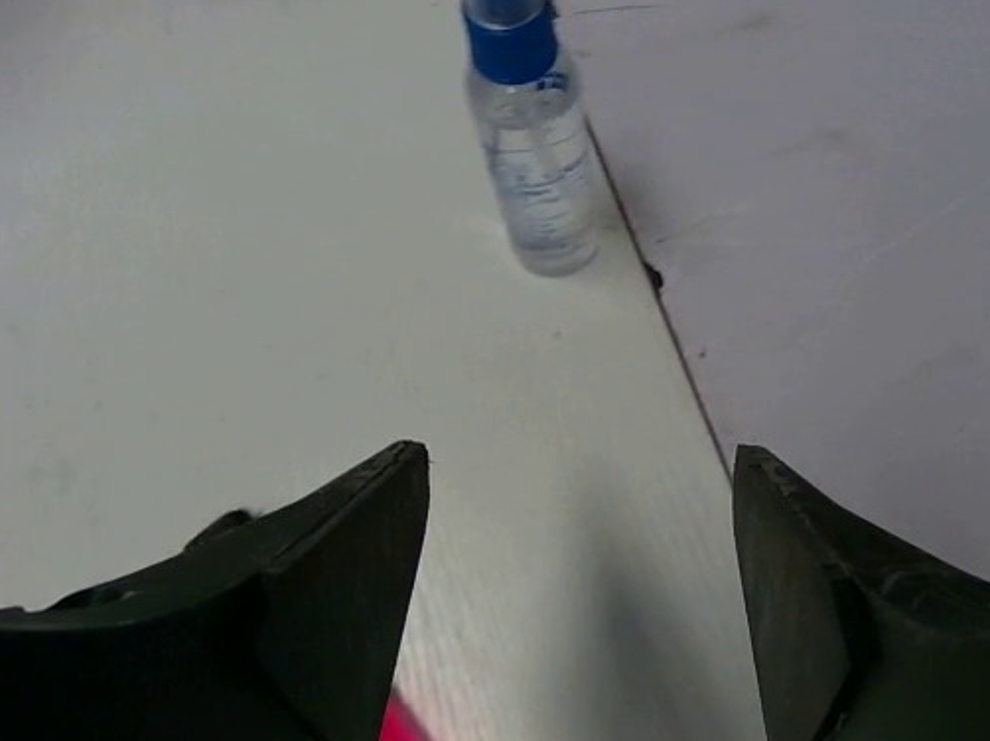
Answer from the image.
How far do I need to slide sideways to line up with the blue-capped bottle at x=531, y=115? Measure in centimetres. Left: 1.5 centimetres.
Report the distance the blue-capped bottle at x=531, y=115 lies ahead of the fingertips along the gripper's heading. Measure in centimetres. 10.1 centimetres.
